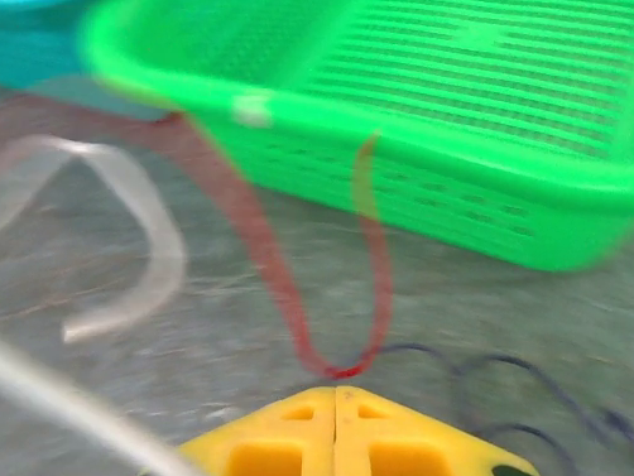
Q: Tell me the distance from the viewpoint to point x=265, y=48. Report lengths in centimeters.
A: ~28.9 cm
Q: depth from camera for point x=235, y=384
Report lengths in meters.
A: ~0.206 m
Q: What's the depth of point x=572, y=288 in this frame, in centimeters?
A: ~20.0 cm
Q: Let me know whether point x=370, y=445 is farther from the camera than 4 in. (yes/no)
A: no
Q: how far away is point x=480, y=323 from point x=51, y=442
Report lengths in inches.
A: ~7.2 in
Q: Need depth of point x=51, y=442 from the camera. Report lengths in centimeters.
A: ~20.8 cm
